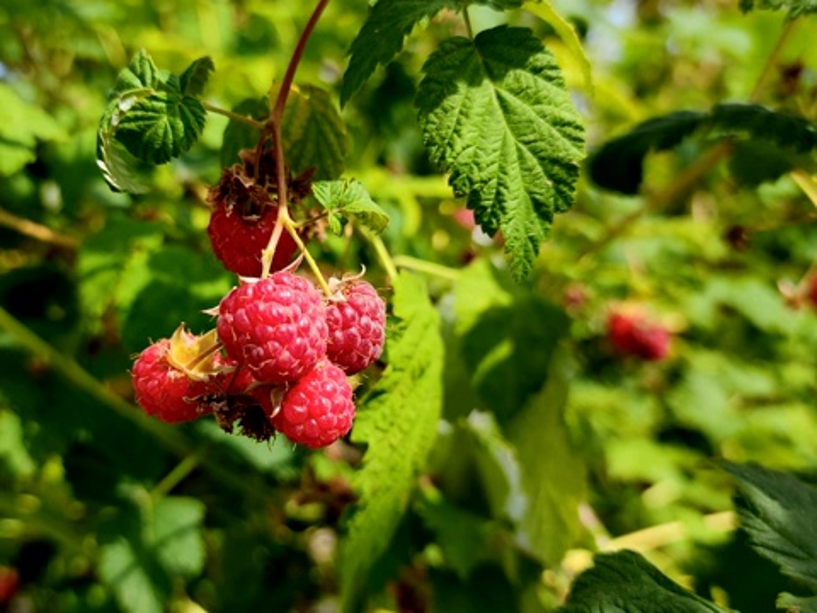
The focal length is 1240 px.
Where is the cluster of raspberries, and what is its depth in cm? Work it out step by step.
Pixel: (266, 332)
Endpoints: (262, 438), (269, 159)
Size in the image = √((269 − 262)² + (438 − 159)²) = 279 px
Real size ≈ 4.8 cm
Depth = focal length × real size / size in the image = 1240 × 4.8 / 279 = 21.3 cm
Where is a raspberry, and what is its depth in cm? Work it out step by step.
Pixel: (274, 327)
Endpoints: (223, 298), (324, 355)
Size in the image = √((324 − 223)² + (355 − 298)²) = 116 px
Real size ≈ 1.9 cm
Depth = focal length × real size / size in the image = 1240 × 1.9 / 116 = 20.3 cm
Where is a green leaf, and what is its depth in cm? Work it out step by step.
Pixel: (504, 135)
Endpoints: (477, 36), (528, 274)
Size in the image = √((528 − 477)² + (274 − 36)²) = 243 px
Real size ≈ 4.3 cm
Depth = focal length × real size / size in the image = 1240 × 4.3 / 243 = 21.9 cm
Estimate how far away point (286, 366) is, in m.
0.20
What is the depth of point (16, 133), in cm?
31.4
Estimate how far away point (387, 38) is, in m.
0.22
